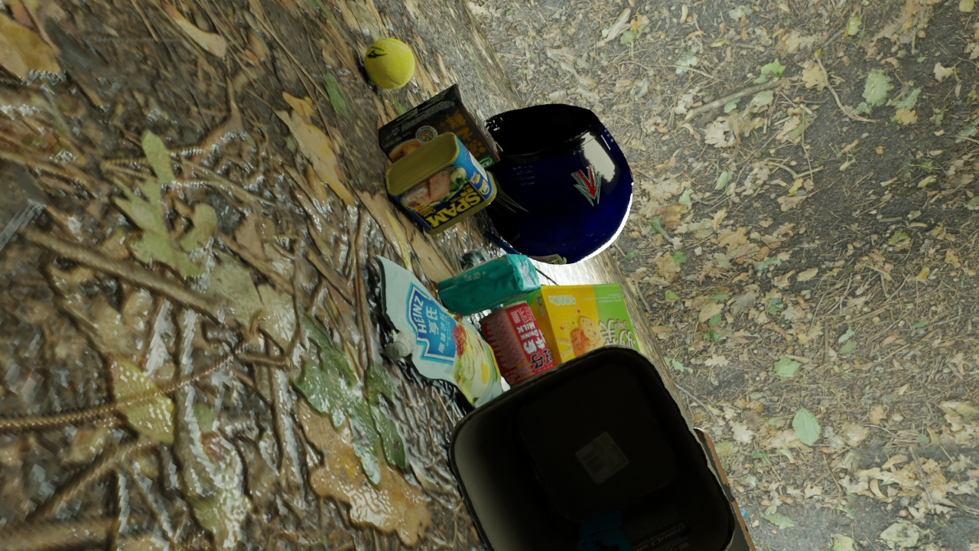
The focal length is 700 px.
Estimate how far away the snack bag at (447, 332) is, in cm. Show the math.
Edge pixels: (381, 278), (508, 387)
Real span across the view ≈ 16.0 cm
Span in the image = √((508 − 381)² + (387 − 278)²) = 167 px
Depth = focal length × real span / span in the image = 700 × 16.0 / 167 = 67.1 cm
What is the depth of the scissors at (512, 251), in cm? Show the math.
Edge pixels: (485, 232), (557, 284)
Real span across the view ≈ 14.1 cm
Span in the image = √((557 − 485)² + (284 − 232)²) = 89 px
Depth = focal length × real span / span in the image = 700 × 14.1 / 89 = 110.9 cm
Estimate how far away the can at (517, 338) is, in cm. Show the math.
Edge pixels: (500, 307), (533, 376)
Real span across the view ≈ 9.3 cm
Span in the image = √((533 − 500)² + (376 − 307)²) = 76 px
Depth = focal length × real span / span in the image = 700 × 9.3 / 76 = 85.7 cm
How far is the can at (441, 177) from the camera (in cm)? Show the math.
Edge pixels: (399, 206), (476, 159)
Real span across the view ≈ 10.4 cm
Span in the image = √((476 − 399)² + (206 − 159)²) = 90 px
Depth = focal length × real span / span in the image = 700 × 10.4 / 90 = 80.9 cm
